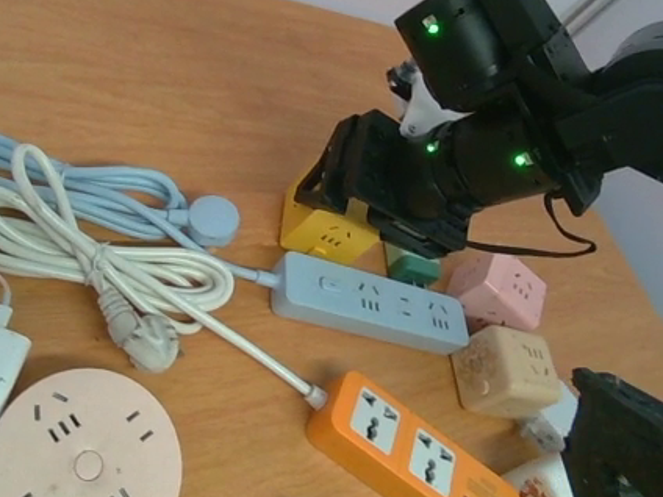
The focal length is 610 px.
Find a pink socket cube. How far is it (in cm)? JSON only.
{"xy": [499, 293], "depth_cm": 50.3}
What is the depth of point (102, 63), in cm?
50.8
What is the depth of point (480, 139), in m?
0.339
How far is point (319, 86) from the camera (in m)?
0.646
